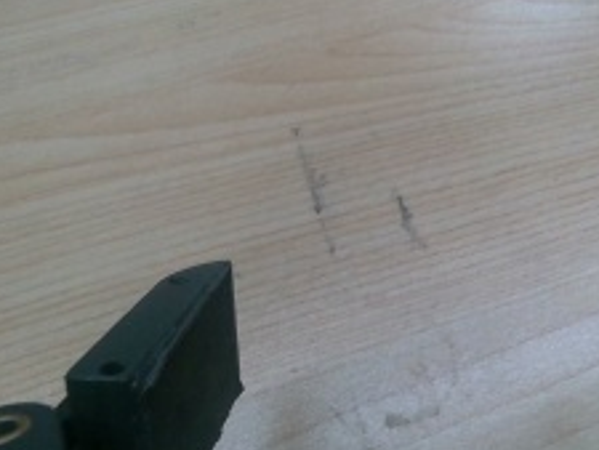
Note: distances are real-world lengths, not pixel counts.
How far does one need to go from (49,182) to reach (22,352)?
0.049 meters

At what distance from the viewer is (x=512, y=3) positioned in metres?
0.181

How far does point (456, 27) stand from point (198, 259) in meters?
0.106

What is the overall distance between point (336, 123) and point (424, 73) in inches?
1.24

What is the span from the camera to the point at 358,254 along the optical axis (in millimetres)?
145

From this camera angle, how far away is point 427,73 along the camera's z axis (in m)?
0.171

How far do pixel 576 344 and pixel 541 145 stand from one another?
5.7cm

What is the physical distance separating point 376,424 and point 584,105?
107mm

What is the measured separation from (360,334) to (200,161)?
68 millimetres

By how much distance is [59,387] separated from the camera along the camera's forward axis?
0.459ft

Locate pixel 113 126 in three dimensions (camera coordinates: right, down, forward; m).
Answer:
(-0.053, -0.028, 0.178)

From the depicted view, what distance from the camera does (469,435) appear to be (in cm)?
11.8

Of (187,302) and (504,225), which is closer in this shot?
(187,302)

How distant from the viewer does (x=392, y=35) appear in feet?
0.593

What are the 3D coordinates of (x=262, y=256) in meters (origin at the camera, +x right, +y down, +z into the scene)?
(-0.009, 0.008, 0.149)

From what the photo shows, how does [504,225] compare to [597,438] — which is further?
[504,225]

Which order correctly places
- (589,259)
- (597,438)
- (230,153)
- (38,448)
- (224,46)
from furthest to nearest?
(224,46) → (230,153) → (589,259) → (597,438) → (38,448)

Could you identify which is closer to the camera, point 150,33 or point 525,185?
point 525,185

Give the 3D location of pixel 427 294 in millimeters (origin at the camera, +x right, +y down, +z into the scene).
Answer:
(31, 17, 136)

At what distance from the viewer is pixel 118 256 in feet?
0.509

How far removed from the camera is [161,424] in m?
0.071

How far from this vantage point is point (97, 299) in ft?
0.492

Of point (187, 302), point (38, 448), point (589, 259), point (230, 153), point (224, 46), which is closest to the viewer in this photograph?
point (38, 448)
